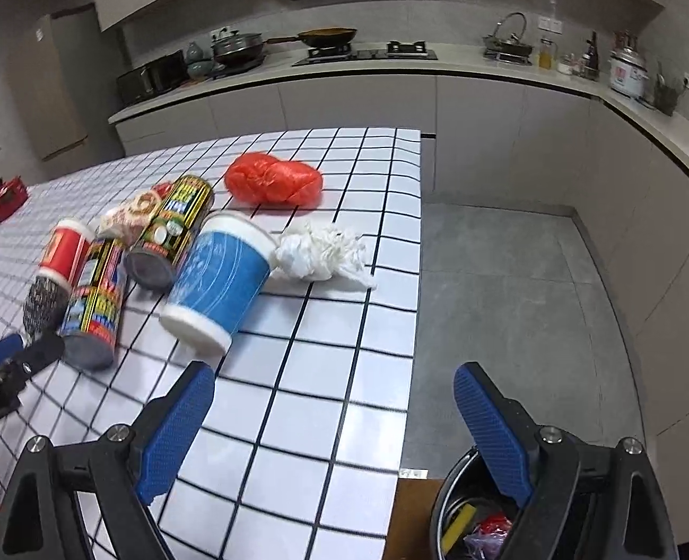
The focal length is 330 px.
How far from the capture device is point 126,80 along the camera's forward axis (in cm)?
153.9

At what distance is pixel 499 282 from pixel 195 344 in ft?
4.513

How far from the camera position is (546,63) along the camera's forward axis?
4.071ft

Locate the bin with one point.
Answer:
(452, 520)

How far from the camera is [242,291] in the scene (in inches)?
8.06

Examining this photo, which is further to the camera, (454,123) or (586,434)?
(454,123)

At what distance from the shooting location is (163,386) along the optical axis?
0.652 ft

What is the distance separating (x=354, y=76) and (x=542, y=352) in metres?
1.436

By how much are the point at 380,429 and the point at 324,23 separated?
2139 mm

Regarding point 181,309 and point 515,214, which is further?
point 515,214

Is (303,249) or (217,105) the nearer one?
(303,249)

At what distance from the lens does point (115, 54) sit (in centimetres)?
155.9

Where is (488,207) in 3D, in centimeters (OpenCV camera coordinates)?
(81.5, -40.5, 168.5)

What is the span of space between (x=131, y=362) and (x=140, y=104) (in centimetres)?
220.8

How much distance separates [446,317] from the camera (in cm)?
123.7

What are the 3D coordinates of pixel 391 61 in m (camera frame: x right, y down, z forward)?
(0.223, -0.993, 1.235)

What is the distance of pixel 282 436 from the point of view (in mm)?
173

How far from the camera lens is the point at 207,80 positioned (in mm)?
1593
